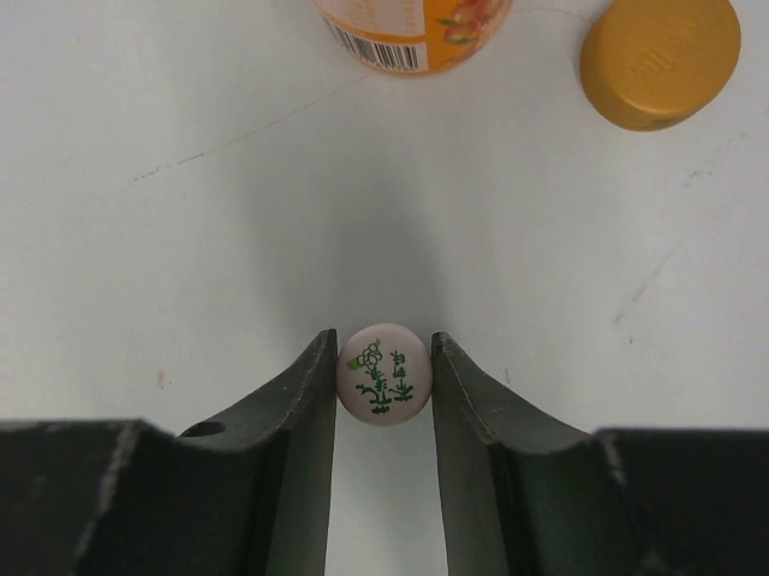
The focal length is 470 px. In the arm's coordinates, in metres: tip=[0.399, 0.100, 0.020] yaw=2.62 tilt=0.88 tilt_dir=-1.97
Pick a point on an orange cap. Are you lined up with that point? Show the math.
Orange cap: at (657, 57)
Spot straight below the gripper: (385, 343)
Gap right in the image ≈ 0.079 m
Gap up in the image ≈ 0.082 m
Image right, in the arm's axes = (cos(yaw), sin(yaw)) = (cos(2.62), sin(2.62)) = (-0.867, 0.498)
Image up, in the arm's axes = (-sin(yaw), cos(yaw)) = (-0.498, -0.867)
Move = gap right * image right + gap up * image up = 0.079 * (-0.867, 0.498) + 0.082 * (-0.498, -0.867) = (-0.109, -0.032) m
Goal = tip + move = (0.399, 0.100) + (-0.109, -0.032) = (0.290, 0.068) m
Length of the move = sqrt((-0.109)^2 + (-0.032)^2) = 0.114 m
Lined up (within 0.02 m)? 0.114 >= 0.02, so no
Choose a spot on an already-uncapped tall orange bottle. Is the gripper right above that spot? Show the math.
Already-uncapped tall orange bottle: at (401, 36)
Spot straight below the gripper: (385, 343)
Gap right in the image ≈ 0.009 m
Gap up in the image ≈ 0.080 m
Image right, in the arm's axes = (cos(yaw), sin(yaw)) = (cos(2.62), sin(2.62)) = (-0.867, 0.498)
Image up, in the arm's axes = (-sin(yaw), cos(yaw)) = (-0.498, -0.867)
Move = gap right * image right + gap up * image up = 0.009 * (-0.867, 0.498) + 0.080 * (-0.498, -0.867) = (-0.048, -0.065) m
Goal = tip + move = (0.399, 0.100) + (-0.048, -0.065) = (0.351, 0.035) m
Length of the move = sqrt((-0.048)^2 + (-0.065)^2) = 0.081 m
Lined up (within 0.02 m)? 0.081 >= 0.02, so no
